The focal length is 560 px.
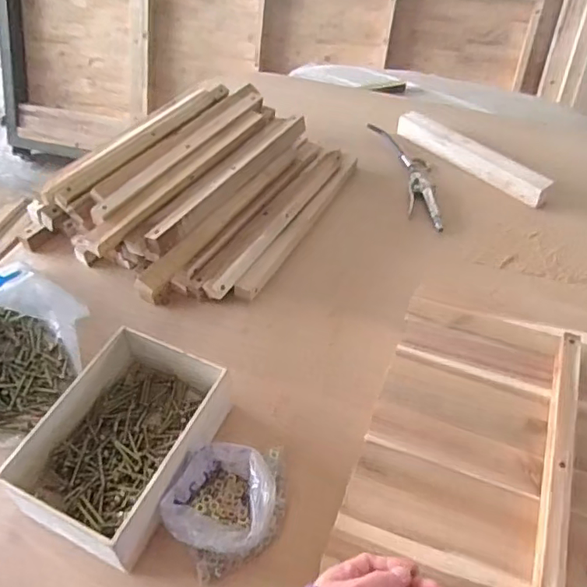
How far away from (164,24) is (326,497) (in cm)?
191.6

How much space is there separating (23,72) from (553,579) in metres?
2.439

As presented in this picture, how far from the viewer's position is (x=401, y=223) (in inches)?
32.23

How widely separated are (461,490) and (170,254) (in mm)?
422

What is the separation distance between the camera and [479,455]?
557 millimetres

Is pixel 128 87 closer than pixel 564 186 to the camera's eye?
No

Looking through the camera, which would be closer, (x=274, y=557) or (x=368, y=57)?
(x=274, y=557)

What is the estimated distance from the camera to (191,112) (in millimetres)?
839

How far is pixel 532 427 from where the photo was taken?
58.2cm

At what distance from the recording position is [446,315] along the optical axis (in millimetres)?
686

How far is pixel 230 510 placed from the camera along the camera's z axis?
1.774 feet

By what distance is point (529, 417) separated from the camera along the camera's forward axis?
1.928 ft

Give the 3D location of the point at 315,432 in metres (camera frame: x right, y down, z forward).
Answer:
(0.023, 0.145, 0.590)

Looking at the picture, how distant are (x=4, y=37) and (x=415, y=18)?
5.188 ft

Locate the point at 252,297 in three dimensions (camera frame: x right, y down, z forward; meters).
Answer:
(-0.054, 0.005, 0.731)

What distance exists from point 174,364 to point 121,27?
1.844 meters

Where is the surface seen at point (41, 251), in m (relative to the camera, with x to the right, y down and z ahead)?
(-0.360, -0.059, 0.789)

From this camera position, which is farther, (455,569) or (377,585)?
(455,569)

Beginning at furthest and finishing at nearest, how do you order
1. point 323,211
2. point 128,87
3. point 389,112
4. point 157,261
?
point 128,87 → point 389,112 → point 323,211 → point 157,261

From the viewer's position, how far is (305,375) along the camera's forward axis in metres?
0.647

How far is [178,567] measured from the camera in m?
0.504

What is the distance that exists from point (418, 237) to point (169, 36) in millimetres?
1597

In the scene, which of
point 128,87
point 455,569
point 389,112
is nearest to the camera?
point 455,569
